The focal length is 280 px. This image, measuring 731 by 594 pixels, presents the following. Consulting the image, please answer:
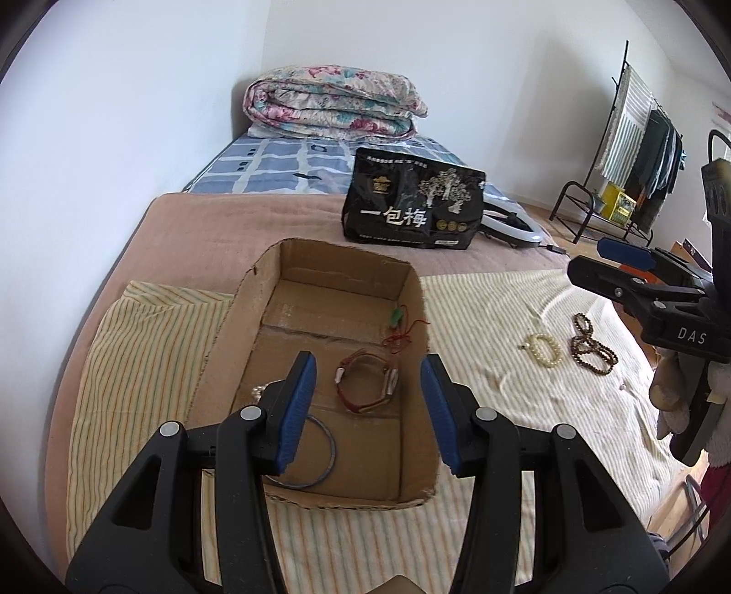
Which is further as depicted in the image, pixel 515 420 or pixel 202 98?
pixel 202 98

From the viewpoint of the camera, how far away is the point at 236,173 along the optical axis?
65.4 centimetres

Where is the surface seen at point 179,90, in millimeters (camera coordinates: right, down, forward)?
(-424, -449, 411)

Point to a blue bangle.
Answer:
(320, 452)

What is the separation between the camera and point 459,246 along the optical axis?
49.3 cm

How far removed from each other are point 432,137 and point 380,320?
159.7cm

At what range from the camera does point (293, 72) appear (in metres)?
0.799

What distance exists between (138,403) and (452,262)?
1.576 feet

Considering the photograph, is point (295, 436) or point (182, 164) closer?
point (295, 436)

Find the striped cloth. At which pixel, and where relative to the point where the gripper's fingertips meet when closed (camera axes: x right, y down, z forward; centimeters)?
(479,320), offset (15.6, 0.9, 23.4)

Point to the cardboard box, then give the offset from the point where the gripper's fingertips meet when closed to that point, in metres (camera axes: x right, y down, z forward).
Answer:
(219, 338), offset (-0.118, 0.006, 0.072)

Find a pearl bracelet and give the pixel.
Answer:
[543, 349]

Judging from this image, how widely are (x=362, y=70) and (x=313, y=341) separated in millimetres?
1090

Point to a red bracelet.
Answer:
(365, 381)

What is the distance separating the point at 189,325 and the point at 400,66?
1621mm

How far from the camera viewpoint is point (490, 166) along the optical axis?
1710 millimetres

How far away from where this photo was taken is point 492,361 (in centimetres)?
31.1

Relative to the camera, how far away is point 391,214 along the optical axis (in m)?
0.432

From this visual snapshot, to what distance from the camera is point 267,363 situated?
10.14 inches

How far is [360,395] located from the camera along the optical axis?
0.830 ft

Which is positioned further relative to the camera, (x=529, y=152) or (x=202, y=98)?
(x=529, y=152)

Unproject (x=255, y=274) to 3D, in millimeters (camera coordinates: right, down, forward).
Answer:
(-114, -14, 274)
